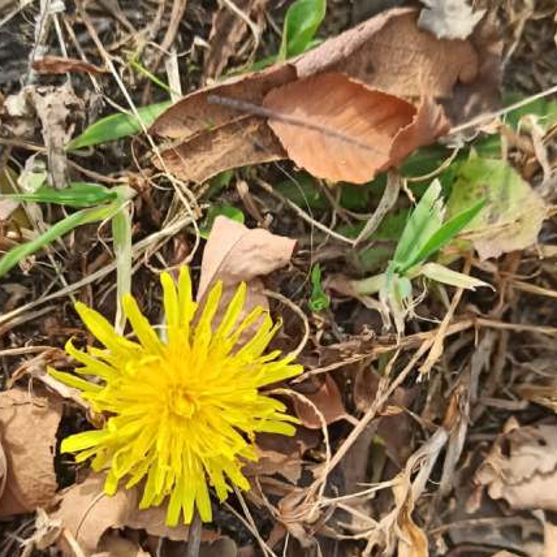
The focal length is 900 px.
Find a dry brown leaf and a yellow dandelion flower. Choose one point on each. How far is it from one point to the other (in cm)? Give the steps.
Dry brown leaf: at (345, 61), depth: about 16.1 cm
Yellow dandelion flower: at (178, 398), depth: about 14.4 cm
Offset across the image: about 6.6 cm
Depth offset = 16.1 - 14.4 = 1.7 cm
Total distance = sqrt(offset across the image^2 + depth offset^2) = sqrt(6.6^2 + 1.7^2) = 6.8 cm
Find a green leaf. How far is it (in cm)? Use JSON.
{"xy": [43, 242], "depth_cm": 15.3}
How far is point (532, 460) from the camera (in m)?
0.17
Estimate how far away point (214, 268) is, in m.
0.16
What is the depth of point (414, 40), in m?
0.16
